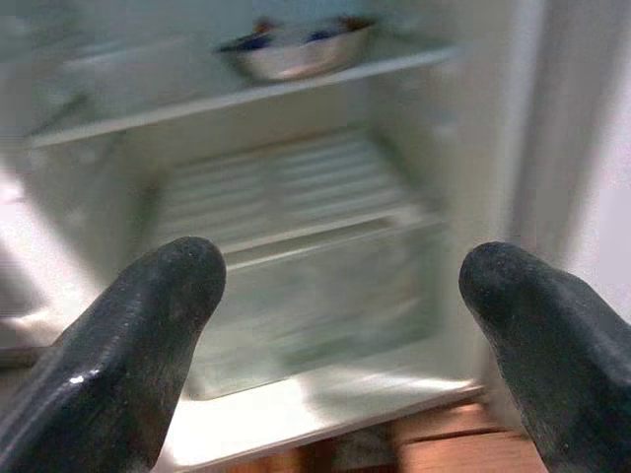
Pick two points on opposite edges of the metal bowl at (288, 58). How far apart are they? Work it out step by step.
True size ≈ 12.0 cm
Opposite edges: (235, 67), (366, 46)
Size in pixels = √((366 - 235)² + (67 - 46)²) = 133 px
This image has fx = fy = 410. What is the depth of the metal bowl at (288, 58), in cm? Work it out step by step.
Depth = focal length × true size / size in pixels = 410 × 12.0 / 133 = 37.0 cm
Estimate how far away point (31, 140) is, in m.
0.350
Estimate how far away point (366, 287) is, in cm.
53.7
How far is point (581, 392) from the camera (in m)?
0.064
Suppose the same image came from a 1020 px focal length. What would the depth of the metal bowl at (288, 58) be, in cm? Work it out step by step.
Depth = focal length × true size / size in pixels = 1020 × 12.0 / 133 = 92.0 cm
